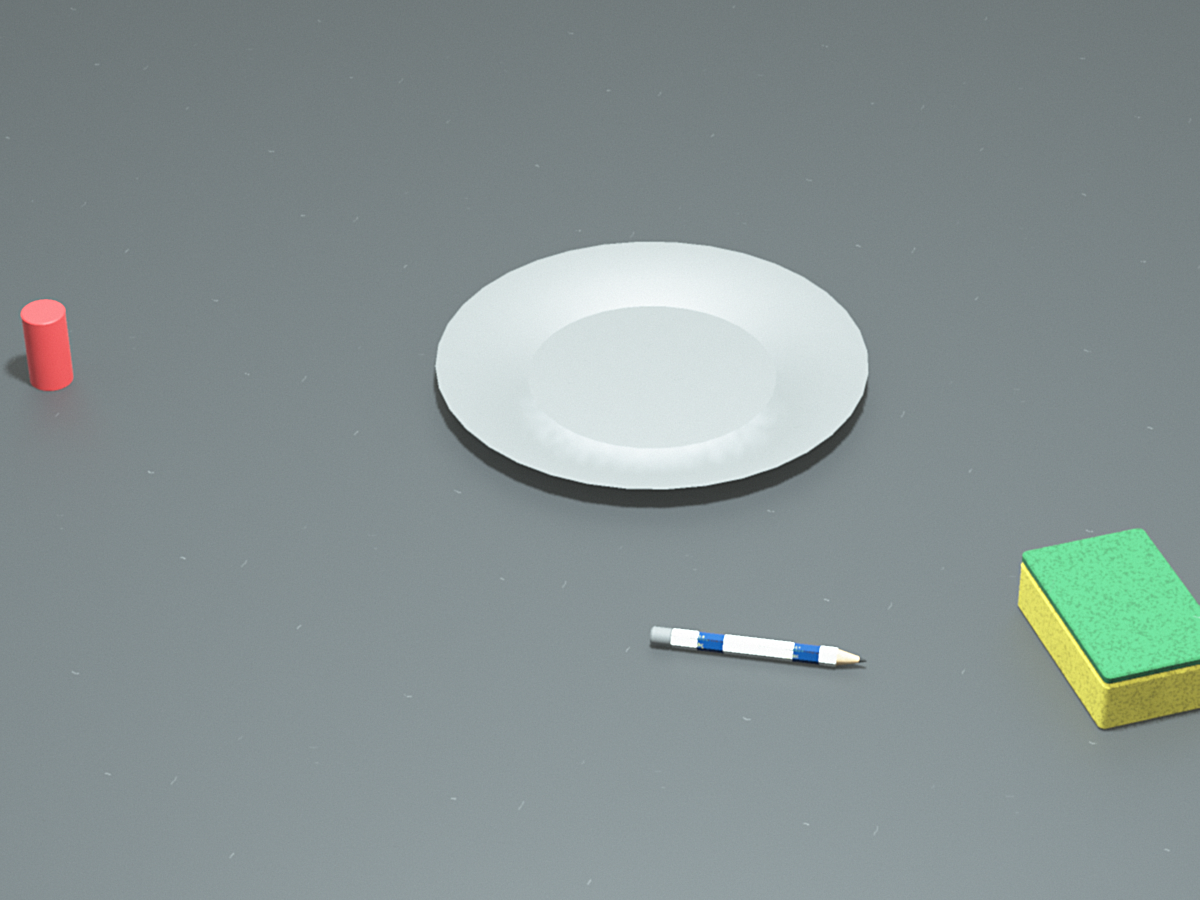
Give the depth of the cylinder at (47, 345) relative to the camera. Reply in plain English.
Its depth is about 6.4 ft.

In this picture, how far from the camera is the sponge at (1116, 625)? Reply in plain English.
I'd say 5.7 ft.

Measure the cylinder at (47, 345) to the plate at (652, 365), straight line. Reply in plain English.
My estimate is 1.2 ft.

